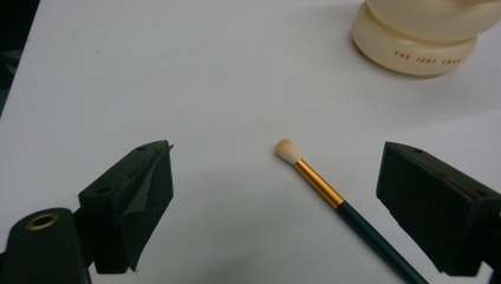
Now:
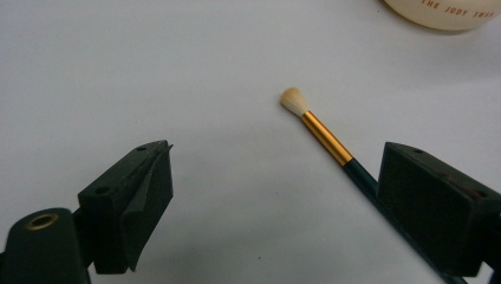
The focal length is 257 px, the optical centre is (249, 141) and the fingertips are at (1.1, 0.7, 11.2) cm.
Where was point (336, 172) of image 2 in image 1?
[330, 215]
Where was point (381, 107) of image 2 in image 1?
[368, 150]
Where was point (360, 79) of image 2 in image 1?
[347, 126]
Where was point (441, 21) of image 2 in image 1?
[415, 69]
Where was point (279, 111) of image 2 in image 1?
[274, 161]
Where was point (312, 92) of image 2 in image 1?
[304, 142]
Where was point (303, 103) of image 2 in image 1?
[295, 152]
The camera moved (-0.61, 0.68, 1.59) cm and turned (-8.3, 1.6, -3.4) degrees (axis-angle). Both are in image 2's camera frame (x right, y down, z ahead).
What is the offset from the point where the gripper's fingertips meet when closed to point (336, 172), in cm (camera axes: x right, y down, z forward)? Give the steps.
Match in image 1: (330, 215)
Lens distortion: small
Without the rotation = (330, 215) rotated by (8.3, -1.6, 3.4) degrees = (317, 180)
Shift in x = 317 - 336 = -19 px
Pixels from centre = 317 - 249 = 68 px
Depth = (focal length × move right - pixels from centre × move ahead) / shift = (257 × (-0.61) - 68 × 1.59) / (-19) = (-156.77 - 108.12) / (-19) = -264.89 / (-19) = 13.9 cm
Right of the camera = (x - centre x) × depth / focal length = (336 - 249) × 13.9 / 257 = 4.7 cm
Down from the camera = (y - centre y) × depth / focal length = (172 - 141) × 13.9 / 257 = 1.7 cm
From the fingertips = (right, down, depth) - fingertips = (4.7, 1.7, 13.9) - (1.1, 0.7, 11.2) = (3.6, 1.0, 2.7) cm
Between the fingers? no
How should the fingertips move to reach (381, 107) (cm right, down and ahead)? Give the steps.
Match in image 1: (368, 150)
Lens distortion: small
Without the rotation = (368, 150) rotated by (8.3, -1.6, 3.4) degrees = (360, 120)
Shift in x = 360 - 381 = -21 px
Pixels from centre = 360 - 249 = 111 px
Depth = (focal length × move right - pixels from centre × move ahead) / shift = (257 × (-0.61) - 111 × 1.59) / (-21) = (-156.77 - 176.49) / (-21) = -333.26 / (-21) = 15.9 cm
Right of the camera = (x - centre x) × depth / focal length = (381 - 249) × 15.9 / 257 = 8.2 cm
Down from the camera = (y - centre y) × depth / focal length = (107 - 141) × 15.9 / 257 = -2.1 cm
From the fingertips = (right, down, depth) - fingertips = (8.2, -2.1, 15.9) - (1.1, 0.7, 11.2) = (7.1, -2.8, 4.7) cm
Between the fingers? no
